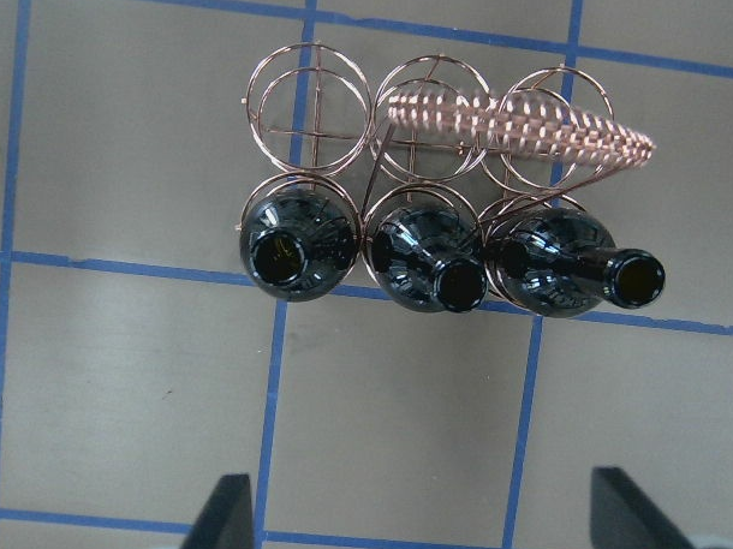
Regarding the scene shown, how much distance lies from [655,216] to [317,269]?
1.178 feet

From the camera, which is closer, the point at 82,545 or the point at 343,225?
the point at 343,225

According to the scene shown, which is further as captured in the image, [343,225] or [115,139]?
[115,139]

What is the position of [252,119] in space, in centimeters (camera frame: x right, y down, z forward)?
(-10.0, -13.7, 49.3)

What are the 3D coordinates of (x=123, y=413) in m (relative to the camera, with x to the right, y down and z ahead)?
(-0.222, 0.127, 0.513)

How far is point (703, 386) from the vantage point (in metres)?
0.53

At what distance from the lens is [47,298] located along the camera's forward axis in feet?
1.65

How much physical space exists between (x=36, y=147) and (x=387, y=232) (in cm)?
34.3

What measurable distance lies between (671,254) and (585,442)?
0.645 ft

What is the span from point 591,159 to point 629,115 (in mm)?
361

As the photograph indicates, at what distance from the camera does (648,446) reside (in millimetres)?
529

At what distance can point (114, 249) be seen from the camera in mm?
500

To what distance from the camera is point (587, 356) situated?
1.705ft

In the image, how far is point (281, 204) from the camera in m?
0.33

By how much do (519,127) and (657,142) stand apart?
0.39 meters

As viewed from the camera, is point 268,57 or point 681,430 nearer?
point 268,57

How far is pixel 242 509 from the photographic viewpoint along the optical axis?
13.6 centimetres

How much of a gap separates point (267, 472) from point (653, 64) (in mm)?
518

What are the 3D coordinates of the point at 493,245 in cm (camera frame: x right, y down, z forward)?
(9.1, -2.1, 39.6)

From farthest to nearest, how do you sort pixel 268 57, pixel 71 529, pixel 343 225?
pixel 71 529 → pixel 268 57 → pixel 343 225

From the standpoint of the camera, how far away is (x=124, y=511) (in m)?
0.52

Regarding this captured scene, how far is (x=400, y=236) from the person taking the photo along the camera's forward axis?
1.109ft

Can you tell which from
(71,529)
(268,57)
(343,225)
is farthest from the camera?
(71,529)
